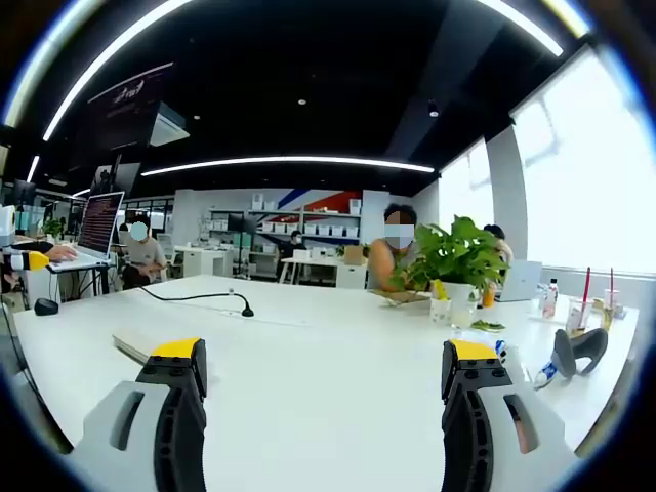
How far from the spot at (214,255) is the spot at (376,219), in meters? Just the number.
3.65
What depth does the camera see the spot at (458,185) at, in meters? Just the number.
3.05
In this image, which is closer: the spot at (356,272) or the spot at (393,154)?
spot at (356,272)
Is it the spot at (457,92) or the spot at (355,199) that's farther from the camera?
spot at (355,199)
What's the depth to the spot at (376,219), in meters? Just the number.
5.07
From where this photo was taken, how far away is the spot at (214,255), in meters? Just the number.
3.43
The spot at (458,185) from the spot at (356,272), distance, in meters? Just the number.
2.30
